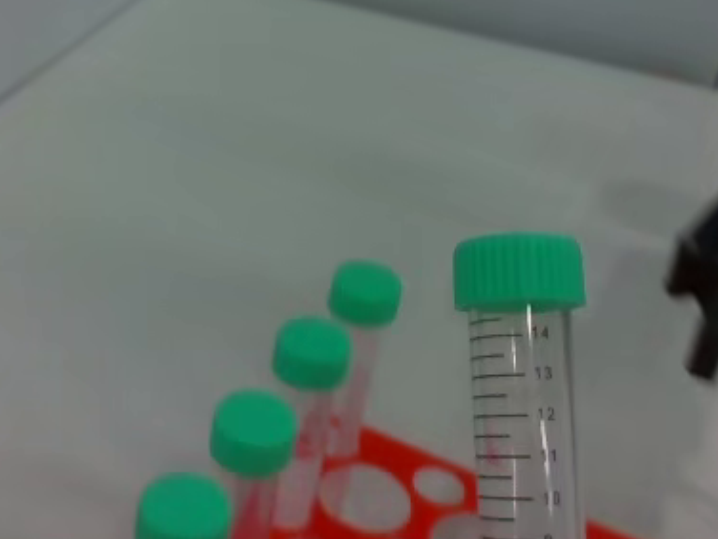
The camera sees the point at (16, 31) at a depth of 617 millimetres.
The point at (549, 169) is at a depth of 677 millimetres.
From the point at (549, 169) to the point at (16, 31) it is 309 millimetres.
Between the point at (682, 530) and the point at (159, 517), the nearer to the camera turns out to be the point at (159, 517).
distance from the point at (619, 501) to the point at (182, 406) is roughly 171 millimetres
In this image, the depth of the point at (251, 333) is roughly 501 millimetres.
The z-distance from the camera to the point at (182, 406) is 455 millimetres.
